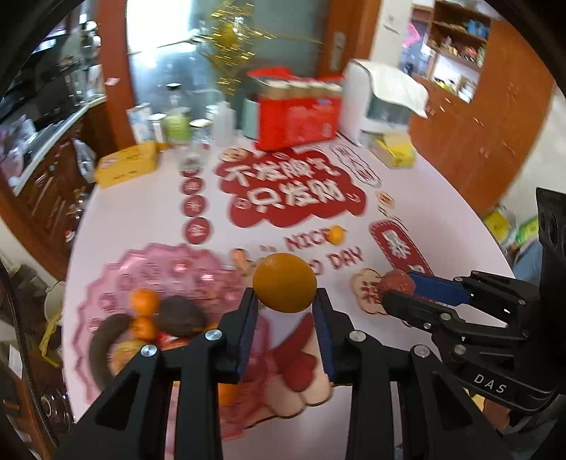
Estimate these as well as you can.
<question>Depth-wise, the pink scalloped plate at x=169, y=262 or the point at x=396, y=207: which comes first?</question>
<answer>the pink scalloped plate at x=169, y=262</answer>
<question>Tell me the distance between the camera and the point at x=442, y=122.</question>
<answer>142.4 centimetres</answer>
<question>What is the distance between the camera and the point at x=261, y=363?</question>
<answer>20.6 centimetres</answer>
